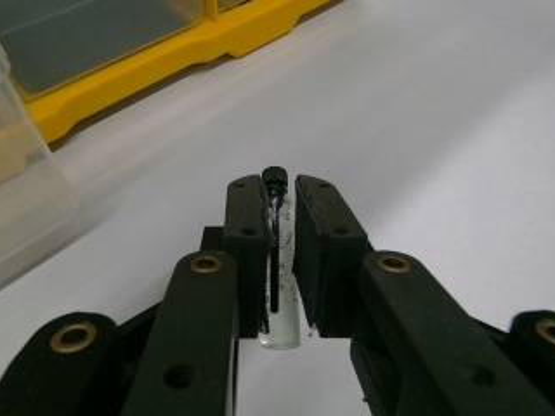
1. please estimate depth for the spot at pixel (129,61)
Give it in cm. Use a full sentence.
The distance between the lens and the spot at pixel (129,61) is 19.3 centimeters.
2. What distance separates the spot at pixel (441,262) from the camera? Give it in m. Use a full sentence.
Seen from the camera, the spot at pixel (441,262) lies at a depth of 0.166 meters.
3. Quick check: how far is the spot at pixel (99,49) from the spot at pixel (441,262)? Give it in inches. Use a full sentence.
Between the spot at pixel (99,49) and the spot at pixel (441,262), the distance is 7.4 inches.
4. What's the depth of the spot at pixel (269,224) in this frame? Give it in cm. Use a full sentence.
The spot at pixel (269,224) has a depth from the camera of 10.0 centimeters.
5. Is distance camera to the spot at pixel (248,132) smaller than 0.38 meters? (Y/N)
Y
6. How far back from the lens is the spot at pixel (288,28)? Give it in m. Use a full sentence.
The spot at pixel (288,28) is at a depth of 0.258 meters.
